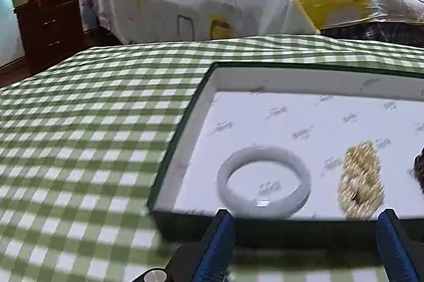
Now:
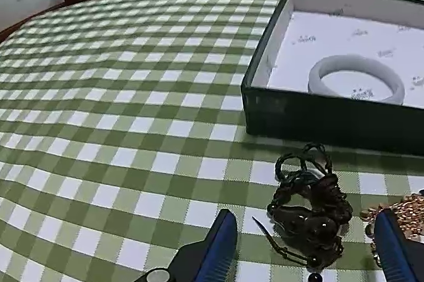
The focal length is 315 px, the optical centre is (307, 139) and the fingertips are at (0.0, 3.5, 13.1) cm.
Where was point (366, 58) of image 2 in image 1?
[277, 147]
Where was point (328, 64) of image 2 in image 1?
[236, 160]
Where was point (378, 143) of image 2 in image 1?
[279, 242]
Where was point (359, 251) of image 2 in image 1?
out of view
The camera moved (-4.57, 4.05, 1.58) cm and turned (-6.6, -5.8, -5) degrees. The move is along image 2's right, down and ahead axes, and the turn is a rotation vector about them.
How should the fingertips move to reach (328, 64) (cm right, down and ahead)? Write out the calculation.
Match in image 1: (236, 160)
Lens distortion: small
Corrected for the turn = (236, 160) rotated by (6.6, 5.8, 5) degrees = (269, 119)
Shift in x = 269 - 328 = -59 px
Pixels from centre = 269 - 307 = -38 px
Depth = (focal length × move right - pixels from centre × move ahead) / shift = (315 × (-4.57) - (-38) × 1.58) / (-59) = (-1439.55 - (-60.04)) / (-59) = -1379.51 / (-59) = 23.4 cm
Right of the camera = (x - centre x) × depth / focal length = (328 - 307) × 23.4 / 315 = 1.6 cm
Down from the camera = (y - centre y) × depth / focal length = (64 - 139) × 23.4 / 315 = -5.6 cm
Offset = (right, down, depth) - fingertips = (1.6, -5.6, 23.4) - (0.0, 3.5, 13.1) = (1.6, -9.1, 10.3) cm
Is that point where the fingertips would close? no
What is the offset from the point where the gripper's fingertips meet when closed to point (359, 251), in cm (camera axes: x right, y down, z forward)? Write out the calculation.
Match in image 1: out of view, so can't triangulate
Depth ≈ 13.7 cm
Right of the camera ≈ 2.4 cm
Down from the camera ≈ 5.2 cm
Offset = (right, down, depth) - fingertips = (2.4, 5.2, 13.7) - (0.0, 3.5, 13.1) = (2.4, 1.7, 0.6) cm
Is that point where the fingertips would close? maybe
